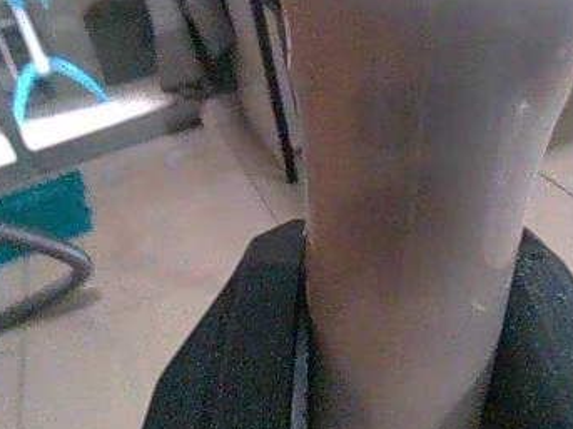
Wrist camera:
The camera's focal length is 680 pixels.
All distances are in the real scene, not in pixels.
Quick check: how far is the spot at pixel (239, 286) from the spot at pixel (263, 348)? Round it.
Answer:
1 cm
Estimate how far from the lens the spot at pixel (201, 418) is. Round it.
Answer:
6 cm
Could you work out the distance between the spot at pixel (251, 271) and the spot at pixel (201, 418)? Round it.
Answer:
2 cm
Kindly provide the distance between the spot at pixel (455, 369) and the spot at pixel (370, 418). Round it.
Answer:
1 cm
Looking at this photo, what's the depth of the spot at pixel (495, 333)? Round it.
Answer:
7 cm
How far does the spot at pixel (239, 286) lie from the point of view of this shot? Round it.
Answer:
7 cm
